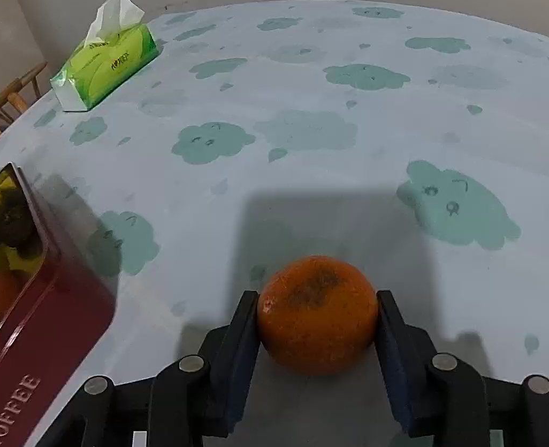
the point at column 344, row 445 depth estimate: 9.5cm
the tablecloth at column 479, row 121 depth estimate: 17.6cm
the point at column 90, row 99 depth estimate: 33.4cm
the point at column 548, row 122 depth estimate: 16.1cm
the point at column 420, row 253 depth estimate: 13.3cm
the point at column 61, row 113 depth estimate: 37.9cm
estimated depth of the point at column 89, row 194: 22.5cm
